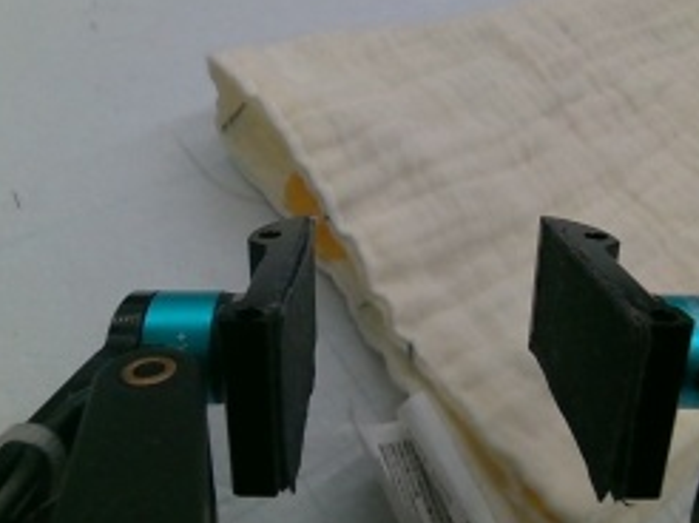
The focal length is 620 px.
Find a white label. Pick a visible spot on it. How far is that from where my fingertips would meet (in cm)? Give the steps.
Where the fingertips would meet: pixel (419, 279), depth: about 11.4 cm
White label: pixel (433, 481), depth: about 12.1 cm
Ahead = object depth - fingertip depth = 12.1 - 11.4 = 0.7 cm
Right of the fingertips: about 0.3 cm
Down from the fingertips: about 4.0 cm
Straight-line distance = sqrt(ahead^2 + right^2 + down^2) = sqrt(0.7^2 + 0.3^2 + 4.0^2) = 4.1 cm
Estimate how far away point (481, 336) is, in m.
0.134
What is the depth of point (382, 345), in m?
0.136
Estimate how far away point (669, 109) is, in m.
0.200
